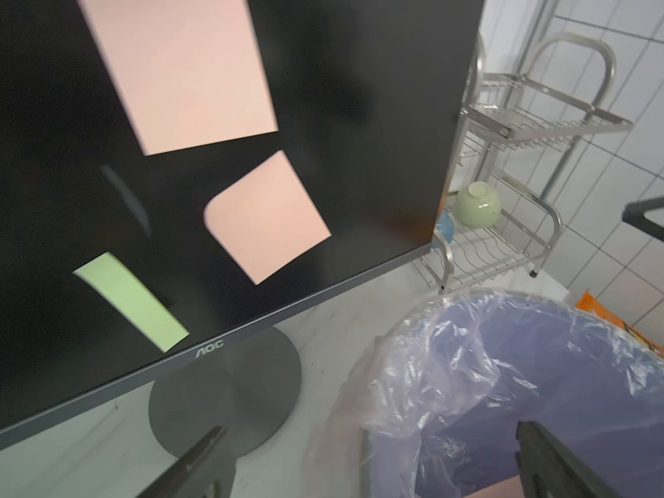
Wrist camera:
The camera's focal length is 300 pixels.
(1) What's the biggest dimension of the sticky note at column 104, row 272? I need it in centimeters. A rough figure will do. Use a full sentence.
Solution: Lengthwise, the sticky note at column 104, row 272 comes in at around 9 centimeters.
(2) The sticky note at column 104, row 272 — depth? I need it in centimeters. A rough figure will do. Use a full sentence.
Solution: The range from the camera to the sticky note at column 104, row 272 is 19 centimeters.
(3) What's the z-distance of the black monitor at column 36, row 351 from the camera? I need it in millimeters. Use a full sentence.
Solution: The black monitor at column 36, row 351 is at a depth of 188 millimeters.
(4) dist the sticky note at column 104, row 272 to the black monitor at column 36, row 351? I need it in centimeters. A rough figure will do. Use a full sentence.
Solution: The distance separating the sticky note at column 104, row 272 and the black monitor at column 36, row 351 is roughly 6 centimeters.
